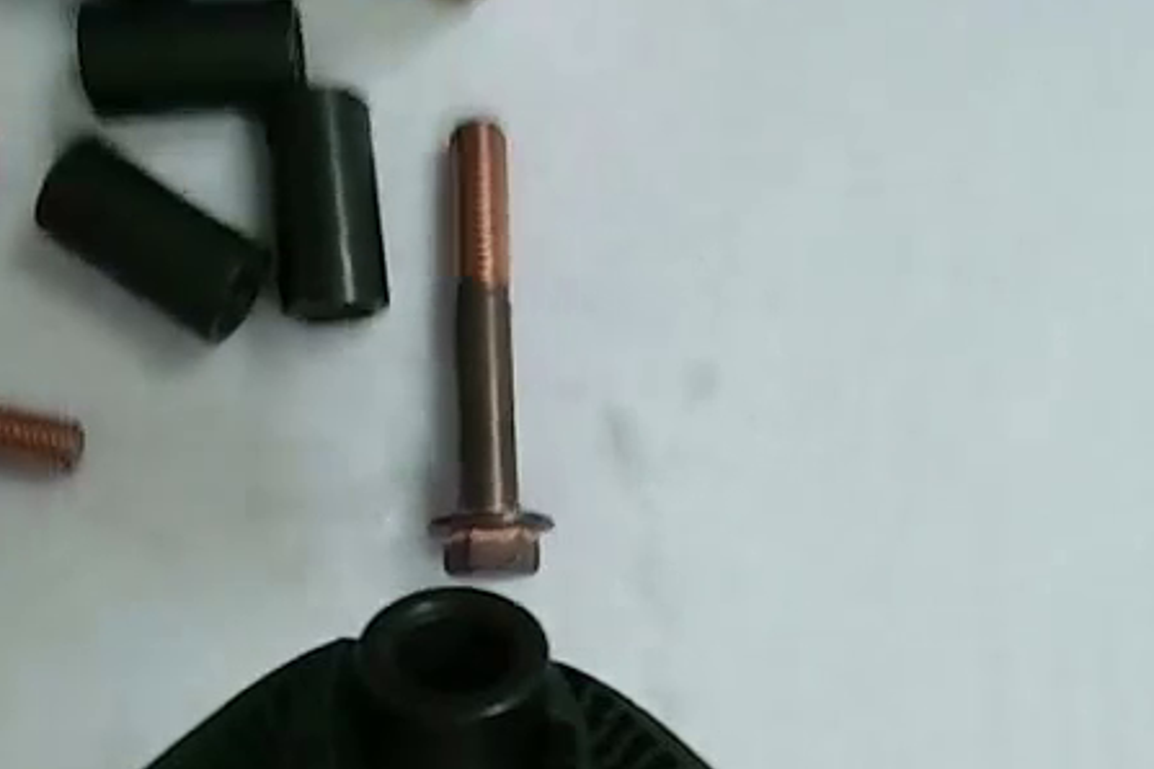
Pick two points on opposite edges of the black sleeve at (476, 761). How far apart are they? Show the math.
True size: about 2.0 cm
Endpoints: (370, 768), (559, 757)
Size in pixels = sqrt((559 - 370)^2 + (768 - 757)^2) = 189 px
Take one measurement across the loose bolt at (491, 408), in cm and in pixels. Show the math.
True size: about 7.5 cm
Endpoints: (491, 122), (491, 574)
Size in pixels = 574 - 122 = 452 px
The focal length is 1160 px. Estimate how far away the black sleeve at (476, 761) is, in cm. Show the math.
Distance from the camera = focal length * true size / size in pixels = 1160 * 2.0 / 189 = 12.3 cm
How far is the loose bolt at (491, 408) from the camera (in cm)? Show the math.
Distance from the camera = focal length * true size / size in pixels = 1160 * 7.5 / 452 = 19.2 cm
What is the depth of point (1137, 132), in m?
0.204
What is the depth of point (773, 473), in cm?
19.9
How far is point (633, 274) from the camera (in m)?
0.201
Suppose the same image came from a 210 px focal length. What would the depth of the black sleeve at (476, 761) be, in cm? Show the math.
Distance from the camera = focal length * true size / size in pixels = 210 * 2.0 / 189 = 2.2 cm
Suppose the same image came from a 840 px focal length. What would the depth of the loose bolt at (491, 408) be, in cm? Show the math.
Distance from the camera = focal length * true size / size in pixels = 840 * 7.5 / 452 = 13.9 cm
